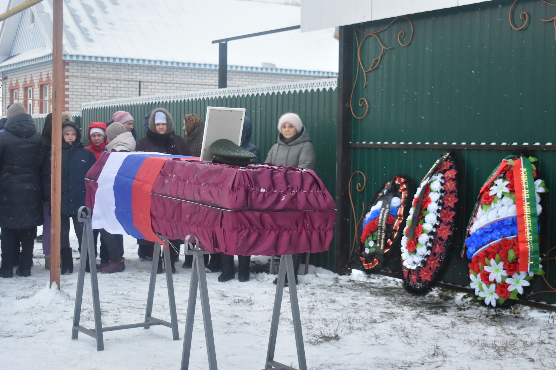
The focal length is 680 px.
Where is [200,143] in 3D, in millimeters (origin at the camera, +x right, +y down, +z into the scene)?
(-853, -457, 7469)

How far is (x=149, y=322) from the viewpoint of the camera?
4.99 m

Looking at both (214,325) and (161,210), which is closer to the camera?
(161,210)

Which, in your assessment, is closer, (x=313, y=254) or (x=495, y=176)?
(x=495, y=176)

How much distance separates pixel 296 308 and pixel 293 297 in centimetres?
8

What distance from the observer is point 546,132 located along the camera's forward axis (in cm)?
547

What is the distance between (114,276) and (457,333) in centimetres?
361

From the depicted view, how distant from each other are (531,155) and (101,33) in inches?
570

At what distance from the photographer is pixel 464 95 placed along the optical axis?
6059 millimetres

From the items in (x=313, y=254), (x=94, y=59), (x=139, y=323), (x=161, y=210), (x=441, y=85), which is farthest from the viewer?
(x=94, y=59)

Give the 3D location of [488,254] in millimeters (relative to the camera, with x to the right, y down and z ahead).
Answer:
(1699, 560, 5480)

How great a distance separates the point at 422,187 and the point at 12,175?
3964 millimetres

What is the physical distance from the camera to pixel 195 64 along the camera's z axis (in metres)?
17.6

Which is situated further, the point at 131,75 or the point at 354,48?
the point at 131,75

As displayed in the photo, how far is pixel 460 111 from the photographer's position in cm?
610

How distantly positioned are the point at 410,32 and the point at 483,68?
920 mm

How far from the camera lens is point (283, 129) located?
701 centimetres

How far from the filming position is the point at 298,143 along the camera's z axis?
694 centimetres

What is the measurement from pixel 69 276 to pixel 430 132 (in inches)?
152

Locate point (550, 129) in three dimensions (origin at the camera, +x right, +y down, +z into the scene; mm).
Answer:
(2189, -445, 5441)

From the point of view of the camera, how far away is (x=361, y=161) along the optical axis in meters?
7.06

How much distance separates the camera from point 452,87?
6.16 meters

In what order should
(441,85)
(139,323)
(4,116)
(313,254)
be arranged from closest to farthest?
(139,323), (441,85), (313,254), (4,116)
